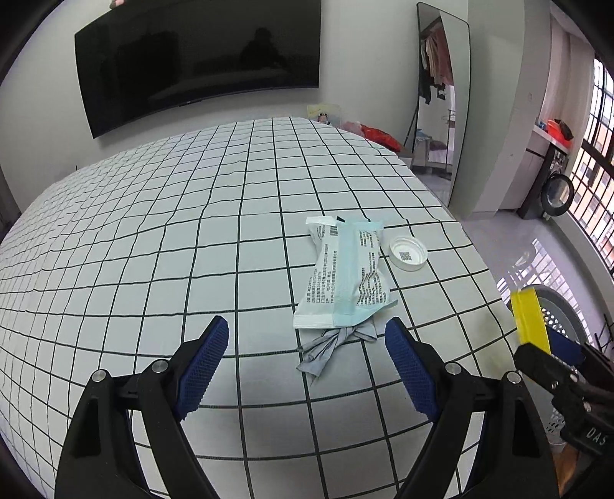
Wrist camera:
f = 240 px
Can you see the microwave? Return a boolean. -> false
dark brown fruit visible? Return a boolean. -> false
